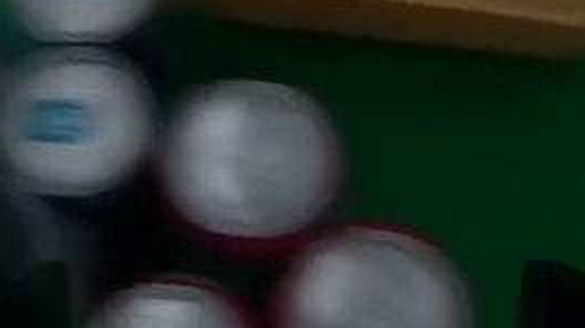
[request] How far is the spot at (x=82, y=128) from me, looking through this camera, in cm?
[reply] About 24 centimetres.
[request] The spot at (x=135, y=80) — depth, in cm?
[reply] About 25 centimetres.
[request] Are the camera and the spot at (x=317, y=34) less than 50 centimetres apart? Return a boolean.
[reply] True
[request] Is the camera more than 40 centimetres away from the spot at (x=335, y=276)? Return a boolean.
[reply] False
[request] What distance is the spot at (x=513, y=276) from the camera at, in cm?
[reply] About 36 centimetres.
